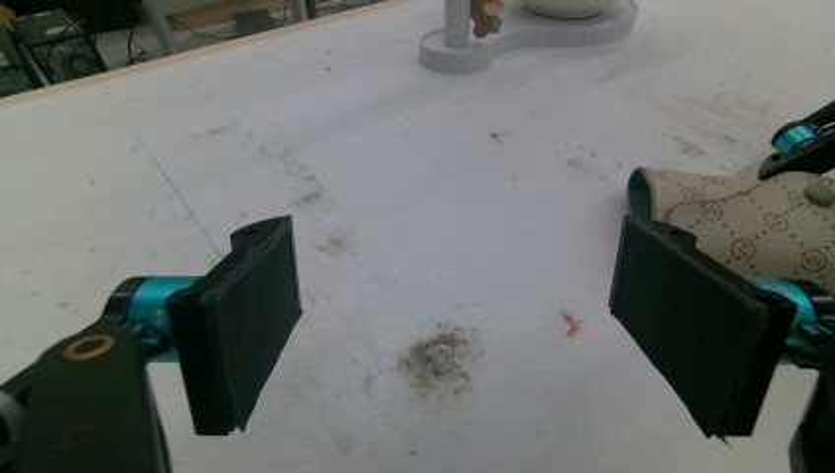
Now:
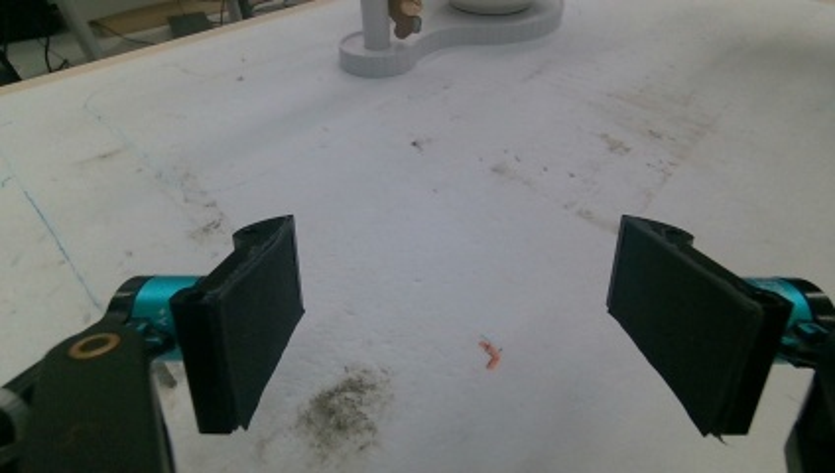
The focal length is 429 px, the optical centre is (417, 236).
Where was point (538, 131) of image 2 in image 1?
[611, 130]
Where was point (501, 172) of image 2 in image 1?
[576, 166]
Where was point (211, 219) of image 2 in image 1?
[312, 190]
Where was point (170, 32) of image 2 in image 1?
[235, 28]
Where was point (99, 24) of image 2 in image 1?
[173, 19]
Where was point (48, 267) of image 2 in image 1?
[177, 221]
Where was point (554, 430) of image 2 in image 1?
[632, 394]
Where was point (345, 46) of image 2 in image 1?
[426, 43]
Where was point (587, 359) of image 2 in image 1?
hidden
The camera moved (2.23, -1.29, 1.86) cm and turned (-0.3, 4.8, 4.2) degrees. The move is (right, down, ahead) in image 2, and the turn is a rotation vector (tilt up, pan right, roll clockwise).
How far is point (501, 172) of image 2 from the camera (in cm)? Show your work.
Same point in image 1: (576, 166)
Lens distortion: small
Without the rotation = (576, 166) rotated by (0.3, -4.8, -4.2) degrees = (531, 156)
Parallax in x = 531 − 501 = 30 px
Pixels from centre = 531 − 417 = 114 px
Depth = (focal length × move right − pixels from centre × move ahead) / parallax = (429 × 2.23 − 114 × 1.86) / 30 = (956.67 − 212.04) / 30 = 744.63 / 30 = 24.8 cm
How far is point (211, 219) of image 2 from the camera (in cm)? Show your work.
Same point in image 1: (312, 190)
Lens distortion: small
Without the rotation = (312, 190) rotated by (0.3, -4.8, -4.2) degrees = (270, 196)
Parallax in x = 270 − 211 = 59 px
Pixels from centre = 270 − 417 = -147 px
Depth = (focal length × move right − pixels from centre × move ahead) / parallax = (429 × 2.23 − (-147) × 1.86) / 59 = (956.67 − (-273.42)) / 59 = 1230.09 / 59 = 20.8 cm
